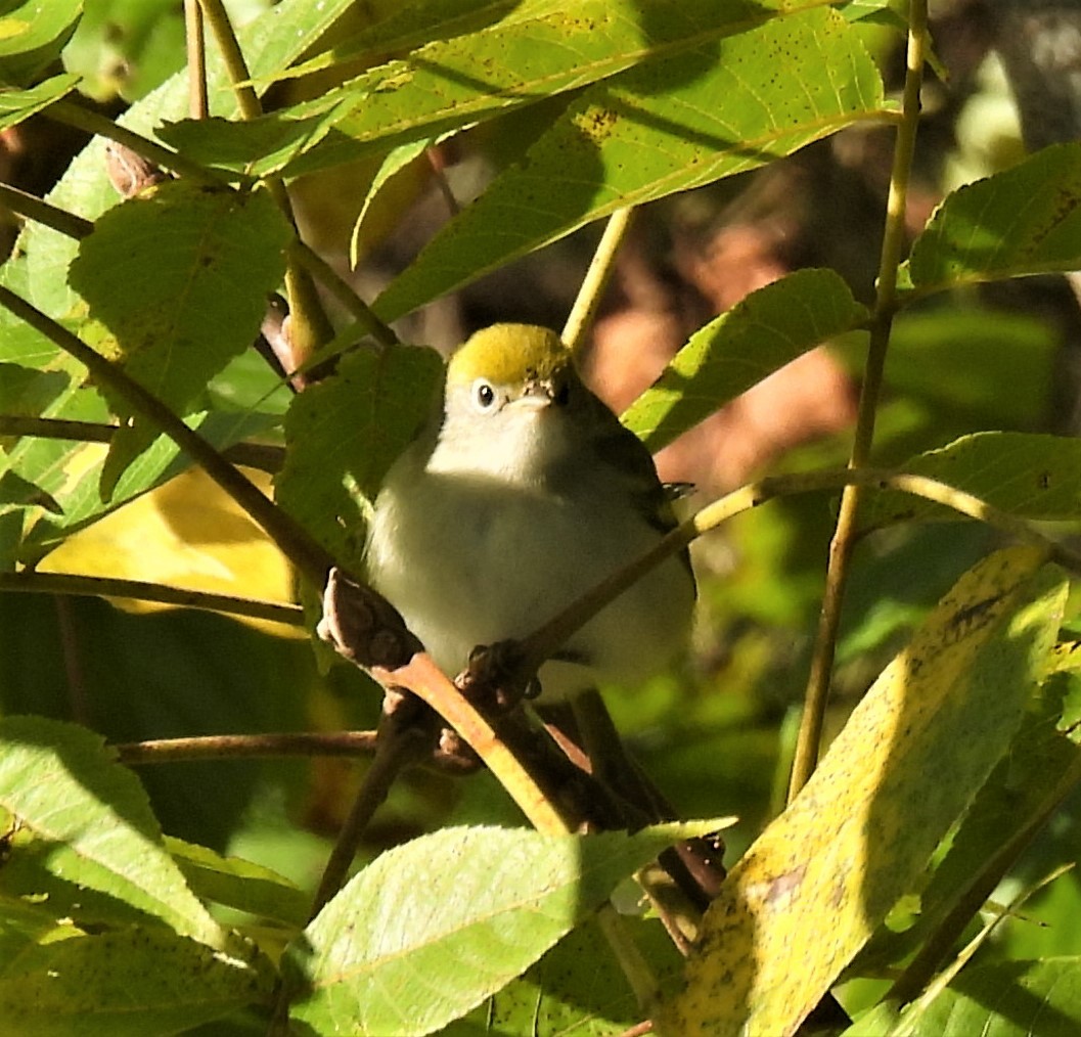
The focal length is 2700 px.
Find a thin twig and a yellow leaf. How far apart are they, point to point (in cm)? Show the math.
Thin twig: at (246, 747), depth ≈ 35.8 cm
Yellow leaf: at (181, 546), depth ≈ 46.2 cm
Difference across the image ≈ 3.4 cm
Depth difference = 46.2 - 35.8 = 10.4 cm
Straight-line distance = √(difference across the image² + depth difference²) = √(3.4² + 10.4²) = 10.9 cm
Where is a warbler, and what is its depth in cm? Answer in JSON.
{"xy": [529, 520], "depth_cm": 44.9}
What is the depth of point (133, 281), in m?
0.33
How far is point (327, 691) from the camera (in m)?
0.48
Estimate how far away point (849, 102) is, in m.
0.34
